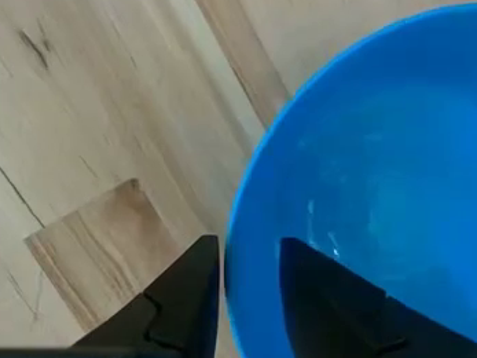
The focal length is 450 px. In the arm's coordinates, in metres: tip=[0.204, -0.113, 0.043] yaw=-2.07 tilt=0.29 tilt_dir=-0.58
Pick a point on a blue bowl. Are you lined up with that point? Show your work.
Blue bowl: at (450, 163)
Where the gripper would land: (239, 236)
Offset right in the picture ≈ 0.068 m
Offset up in the picture ≈ 0.024 m
Picture right, in the arm's axes = (cos(yaw), sin(yaw)) = (cos(-2.07), sin(-2.07)) = (-0.479, -0.878)
Picture up, in the arm's axes = (-sin(yaw), cos(yaw)) = (0.878, -0.479)
Move = offset right × picture right + offset up × picture up = 0.068 × (-0.479, -0.878) + 0.024 × (0.878, -0.479) = (-0.012, -0.071) m
New position = tip + move = (0.204, -0.113) + (-0.012, -0.071) = (0.192, -0.184) m
Length of the move = √((-0.012)² + (-0.071)²) = 0.072 m
Lined up (within 0.02 m)? 0.072 ≥ 0.02, so no
